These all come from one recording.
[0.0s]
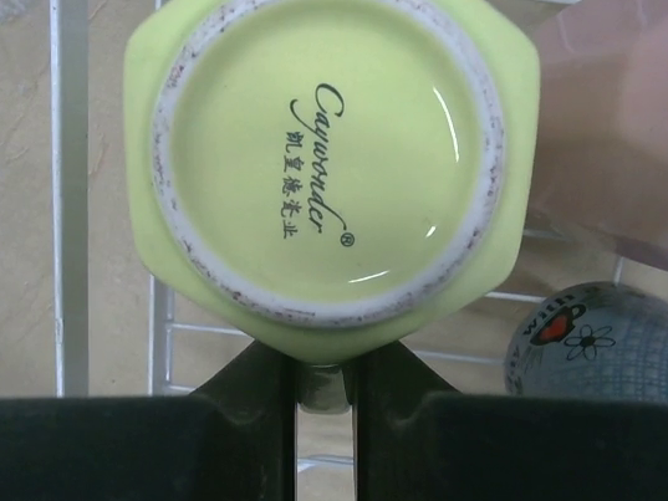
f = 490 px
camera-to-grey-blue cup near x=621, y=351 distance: 0.139 meters
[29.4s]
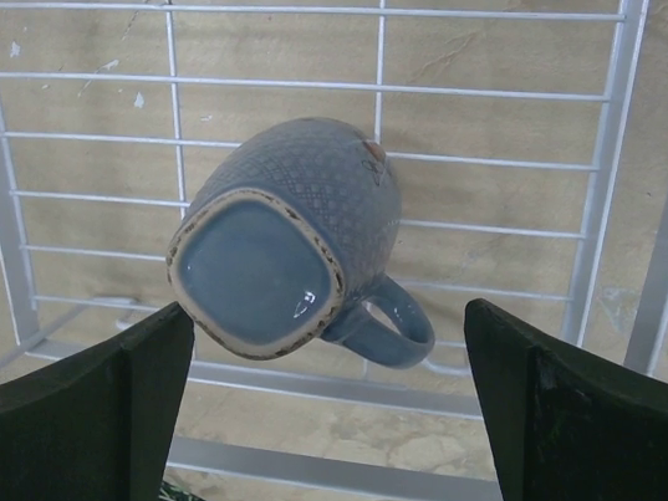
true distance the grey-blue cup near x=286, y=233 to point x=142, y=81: 0.179 meters
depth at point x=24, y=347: 0.239 meters
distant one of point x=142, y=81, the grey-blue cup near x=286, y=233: point x=142, y=81
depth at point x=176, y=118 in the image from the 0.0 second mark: 0.066 meters
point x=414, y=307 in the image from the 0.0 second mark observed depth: 0.072 meters
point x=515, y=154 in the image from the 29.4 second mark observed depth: 0.229 meters
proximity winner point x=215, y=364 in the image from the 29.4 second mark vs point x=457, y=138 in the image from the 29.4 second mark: point x=457, y=138 in the image from the 29.4 second mark
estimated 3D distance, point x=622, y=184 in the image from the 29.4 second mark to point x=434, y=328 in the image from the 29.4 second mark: 0.114 meters
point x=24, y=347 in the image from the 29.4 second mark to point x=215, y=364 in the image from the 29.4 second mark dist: 0.100 meters
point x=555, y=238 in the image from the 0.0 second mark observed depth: 0.221 meters
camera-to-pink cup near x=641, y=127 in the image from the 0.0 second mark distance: 0.092 meters
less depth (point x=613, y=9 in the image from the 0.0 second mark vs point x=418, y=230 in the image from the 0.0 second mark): point x=418, y=230 in the image from the 0.0 second mark
